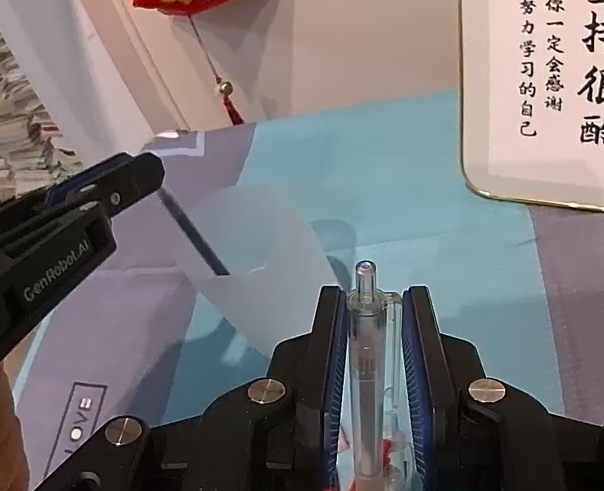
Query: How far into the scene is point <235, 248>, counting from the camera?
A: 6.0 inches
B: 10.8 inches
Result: B
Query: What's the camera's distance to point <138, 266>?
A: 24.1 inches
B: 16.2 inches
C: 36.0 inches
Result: B
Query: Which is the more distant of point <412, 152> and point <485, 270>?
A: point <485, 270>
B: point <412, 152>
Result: B
